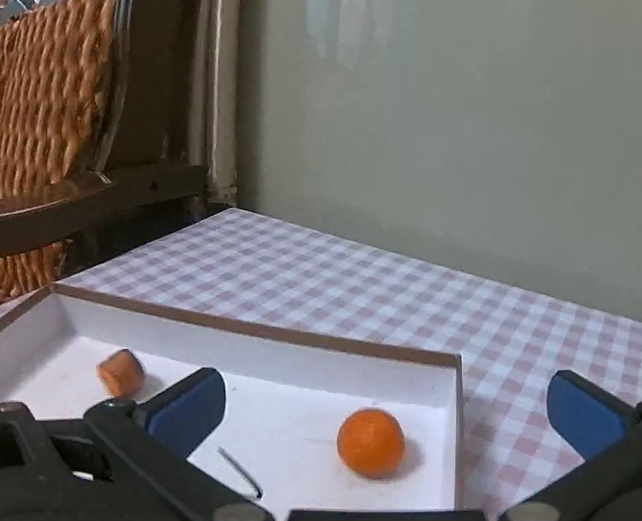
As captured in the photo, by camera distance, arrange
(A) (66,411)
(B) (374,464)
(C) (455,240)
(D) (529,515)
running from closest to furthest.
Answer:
(D) (529,515)
(B) (374,464)
(A) (66,411)
(C) (455,240)

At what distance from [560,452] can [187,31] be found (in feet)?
2.19

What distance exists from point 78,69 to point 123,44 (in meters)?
0.10

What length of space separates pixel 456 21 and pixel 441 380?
393 millimetres

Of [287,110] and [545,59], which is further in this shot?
[287,110]

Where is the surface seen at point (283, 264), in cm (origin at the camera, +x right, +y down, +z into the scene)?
(-4.1, 0.5, 53.4)

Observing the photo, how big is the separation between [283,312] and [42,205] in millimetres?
301

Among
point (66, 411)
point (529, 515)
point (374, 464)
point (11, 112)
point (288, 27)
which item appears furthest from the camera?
point (11, 112)

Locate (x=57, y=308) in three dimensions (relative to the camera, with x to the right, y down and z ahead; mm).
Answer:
(-218, 39, 370)

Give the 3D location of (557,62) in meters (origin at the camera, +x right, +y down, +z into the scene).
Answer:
(0.235, -0.203, 0.436)

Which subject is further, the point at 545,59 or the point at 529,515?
the point at 545,59

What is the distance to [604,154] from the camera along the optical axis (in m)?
0.43

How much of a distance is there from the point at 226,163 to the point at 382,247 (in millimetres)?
258

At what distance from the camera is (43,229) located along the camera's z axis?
19.47 inches

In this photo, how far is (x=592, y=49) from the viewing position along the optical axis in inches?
16.12

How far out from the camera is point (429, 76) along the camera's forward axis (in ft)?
1.74

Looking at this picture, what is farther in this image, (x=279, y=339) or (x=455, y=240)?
(x=455, y=240)

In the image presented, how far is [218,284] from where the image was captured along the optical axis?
48.6cm

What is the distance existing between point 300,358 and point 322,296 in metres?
0.15

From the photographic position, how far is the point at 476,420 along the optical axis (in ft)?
1.02

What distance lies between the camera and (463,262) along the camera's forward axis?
0.57 metres

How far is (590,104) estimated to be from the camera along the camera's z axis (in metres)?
0.43

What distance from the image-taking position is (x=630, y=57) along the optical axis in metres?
0.39
